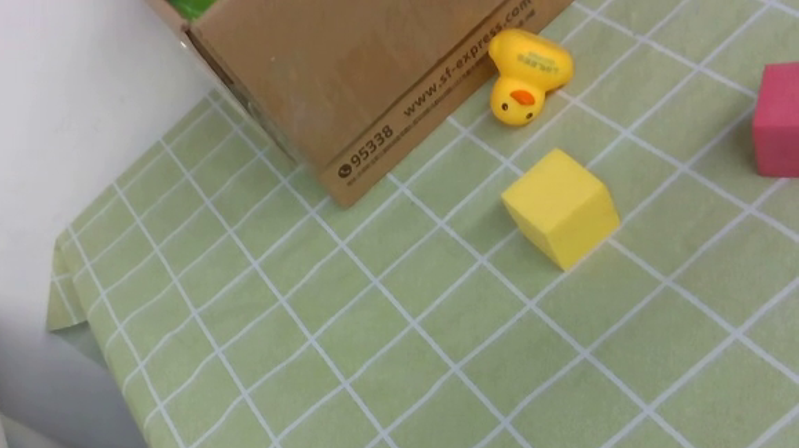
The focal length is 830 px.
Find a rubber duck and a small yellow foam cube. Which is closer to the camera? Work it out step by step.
Rubber duck: pixel (533, 64), depth ≈ 44.9 cm
Small yellow foam cube: pixel (560, 207), depth ≈ 39.1 cm
Depths: 39.1 < 44.9
Answer: small yellow foam cube
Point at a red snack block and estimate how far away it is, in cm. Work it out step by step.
Pixel: (776, 119)
Edges: (775, 65), (775, 175)
Span in pixels = 175 − 65 = 110 px
Physical span ≈ 4.8 cm
Distance = focal length × physical span / span in pixels = 830 × 4.8 / 110 = 36.2 cm
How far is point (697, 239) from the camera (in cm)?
39.0
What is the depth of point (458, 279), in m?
0.45
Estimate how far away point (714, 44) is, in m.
0.44
